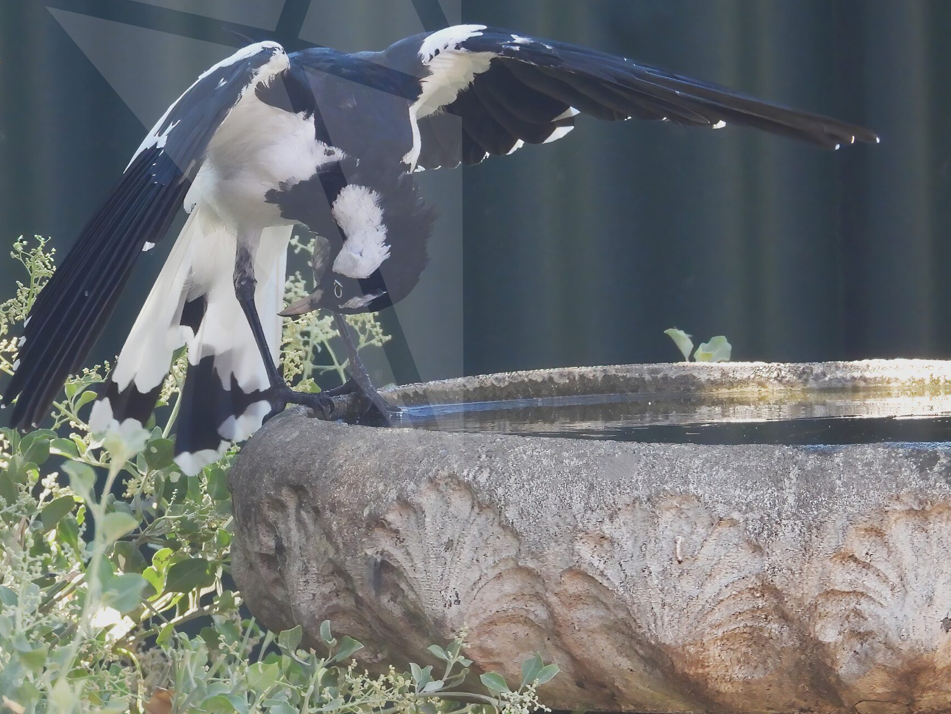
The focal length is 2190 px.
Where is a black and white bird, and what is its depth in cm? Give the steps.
Pixel: (331, 188)
Opposite edges: (5, 393), (848, 124)
Apparent size = √((848 - 5)² + (393 - 124)²) = 885 px
Actual size ≈ 28.0 cm
Depth = focal length × actual size / apparent size = 2190 × 28.0 / 885 = 69.3 cm
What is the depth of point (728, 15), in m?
0.955
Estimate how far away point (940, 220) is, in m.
0.967
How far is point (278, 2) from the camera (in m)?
0.916
